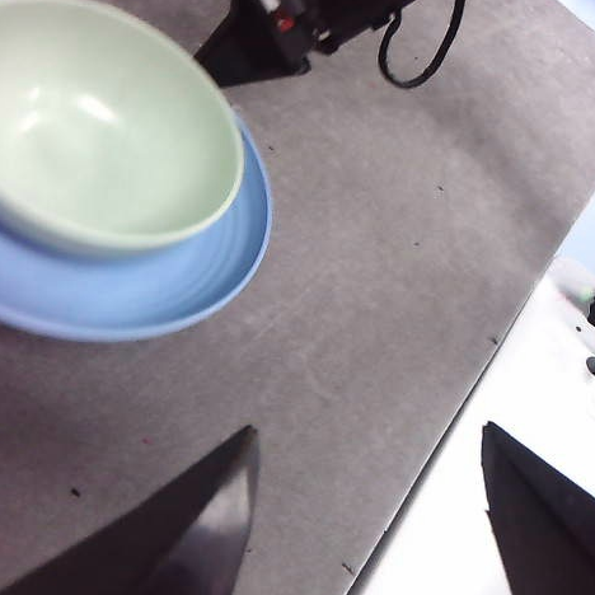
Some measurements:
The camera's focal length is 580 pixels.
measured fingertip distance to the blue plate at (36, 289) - 22.9 cm.
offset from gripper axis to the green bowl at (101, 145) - 15.1 cm left; 4.0 cm up.
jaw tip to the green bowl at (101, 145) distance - 27.6 cm.
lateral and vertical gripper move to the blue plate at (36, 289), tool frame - 16.3 cm left; 2.1 cm down.
